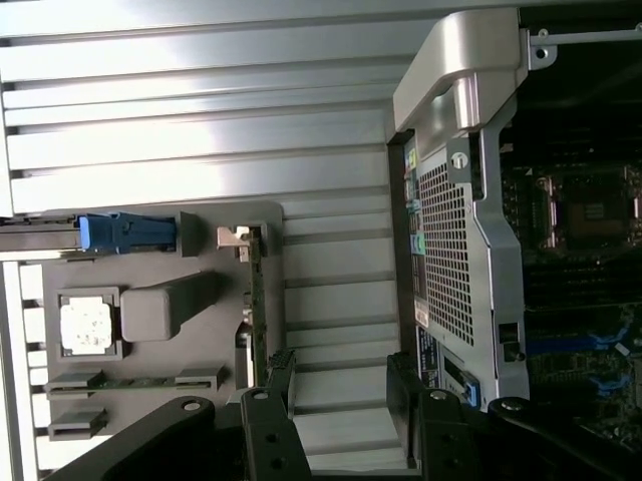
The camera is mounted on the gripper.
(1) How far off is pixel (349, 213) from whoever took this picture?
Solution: approx. 36.1 centimeters
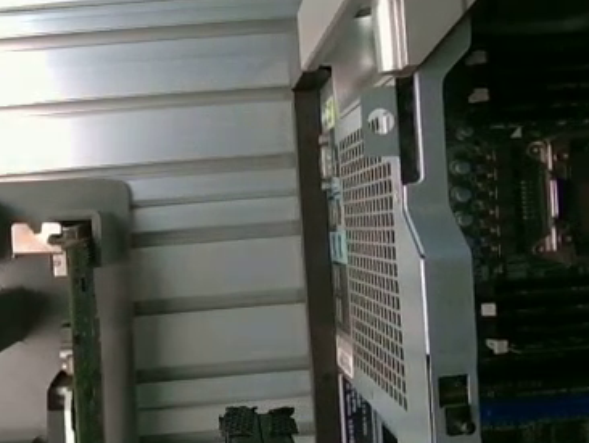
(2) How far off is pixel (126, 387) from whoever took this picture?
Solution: approx. 35.5 centimeters
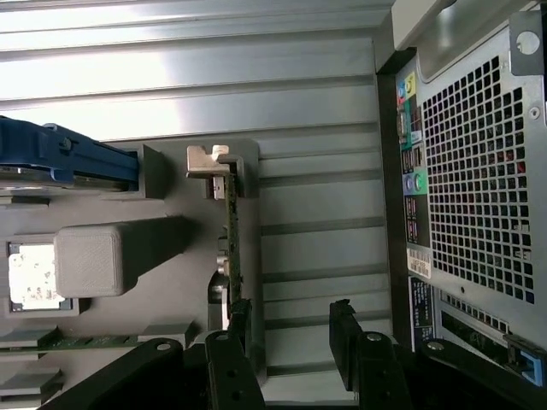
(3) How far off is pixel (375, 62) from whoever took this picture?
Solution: approx. 26.2 centimeters
